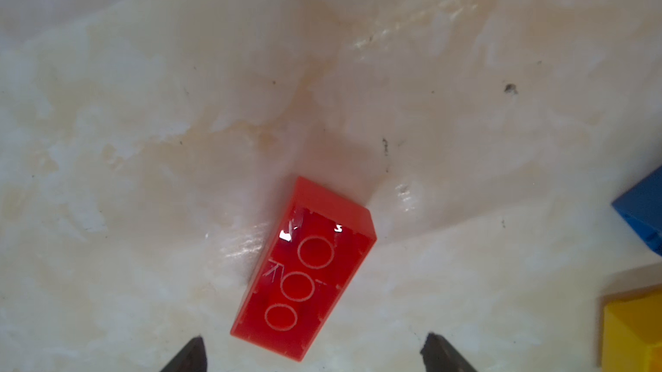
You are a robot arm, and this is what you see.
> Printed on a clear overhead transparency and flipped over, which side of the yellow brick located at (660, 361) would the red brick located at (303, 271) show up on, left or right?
right
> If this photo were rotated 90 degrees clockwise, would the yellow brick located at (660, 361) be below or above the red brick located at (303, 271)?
below
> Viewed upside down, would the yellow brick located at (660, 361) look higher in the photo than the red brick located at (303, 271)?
yes
